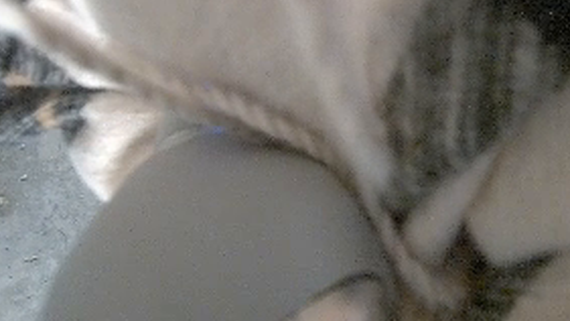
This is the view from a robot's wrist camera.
- What's the distance to the spot at pixel 23,191 from the camera position? Answer in a sentence.
- The spot at pixel 23,191 is at a depth of 0.780 m.
- Guess how far the spot at pixel 74,183 is from the lens. Answer in a sentence.
- Relative to the camera, the spot at pixel 74,183 sits at a depth of 0.792 m.
- The spot at pixel 37,183 — depth? Answer in a sentence.
- The camera sees the spot at pixel 37,183 at a depth of 0.784 m.
